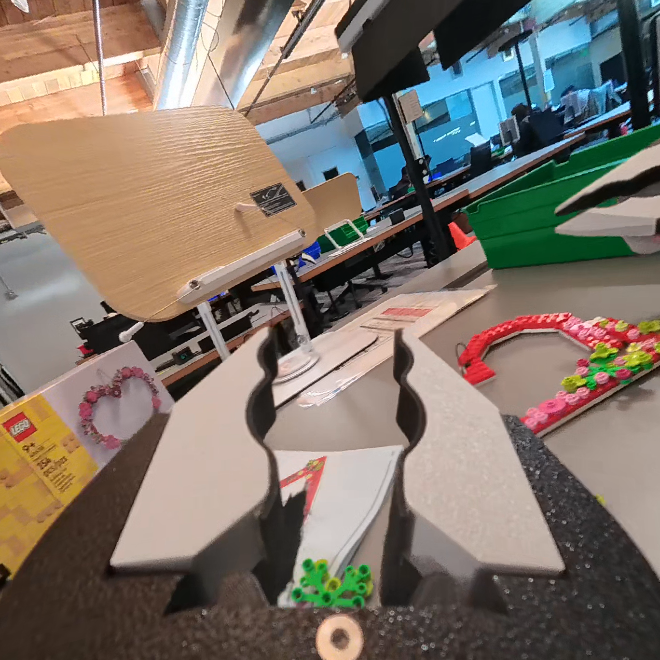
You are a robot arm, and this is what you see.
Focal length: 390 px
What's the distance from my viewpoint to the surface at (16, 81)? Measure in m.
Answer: approx. 3.75 meters
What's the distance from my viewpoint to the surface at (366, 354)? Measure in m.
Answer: approx. 0.50 meters
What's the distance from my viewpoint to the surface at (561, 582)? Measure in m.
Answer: approx. 0.06 meters
